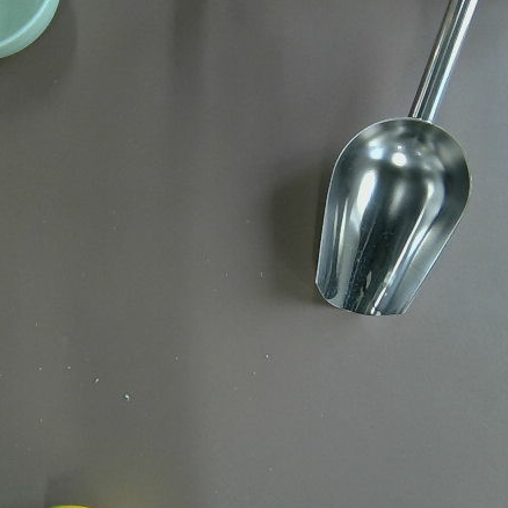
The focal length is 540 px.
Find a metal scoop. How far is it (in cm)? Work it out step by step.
Position in the image: (399, 187)
Edge pixels: (365, 128), (469, 180)
Span in the image = sqrt((469 - 365)^2 + (180 - 128)^2) = 116 px
Physical span ≈ 8.1 cm
Depth = focal length * physical span / span in the image = 540 * 8.1 / 116 = 37.7 cm
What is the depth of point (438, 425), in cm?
41.1
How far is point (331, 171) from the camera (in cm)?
42.0
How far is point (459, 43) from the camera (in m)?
0.370
